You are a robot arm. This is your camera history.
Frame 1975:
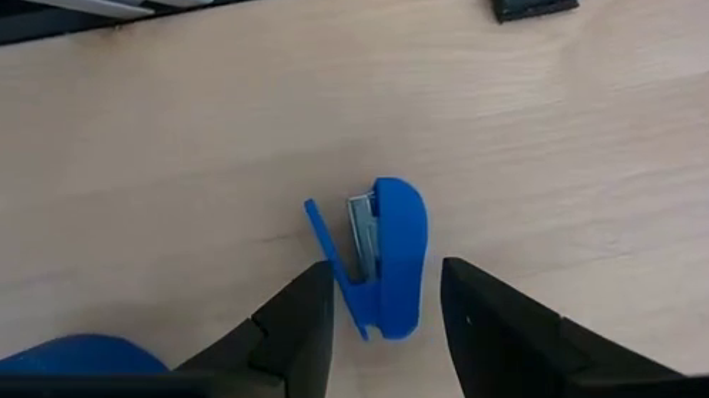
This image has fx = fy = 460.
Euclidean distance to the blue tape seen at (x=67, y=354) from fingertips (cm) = 7.6
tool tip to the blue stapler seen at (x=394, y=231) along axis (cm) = 0.9
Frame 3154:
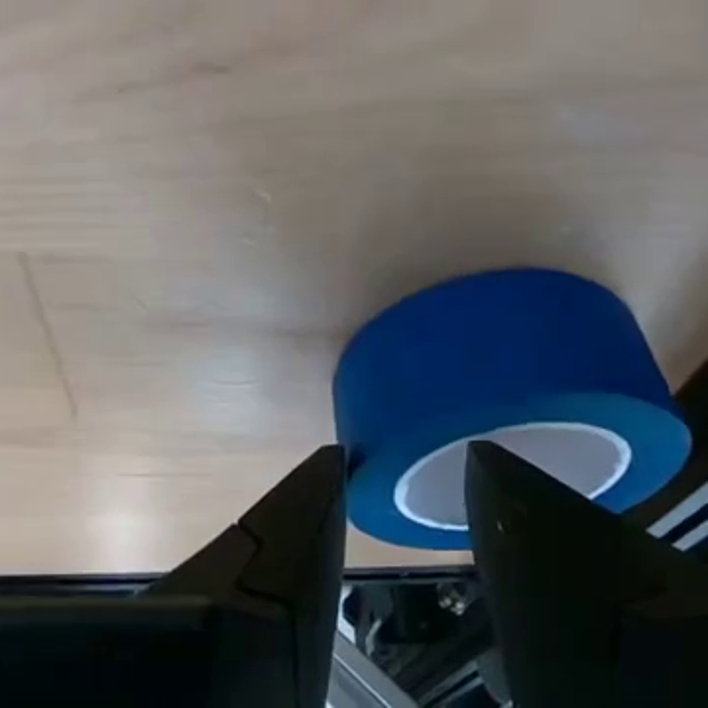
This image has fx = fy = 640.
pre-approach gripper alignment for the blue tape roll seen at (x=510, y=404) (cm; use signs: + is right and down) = [1.4, -1.7]
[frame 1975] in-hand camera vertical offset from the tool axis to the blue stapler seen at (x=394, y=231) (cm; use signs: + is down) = -0.8
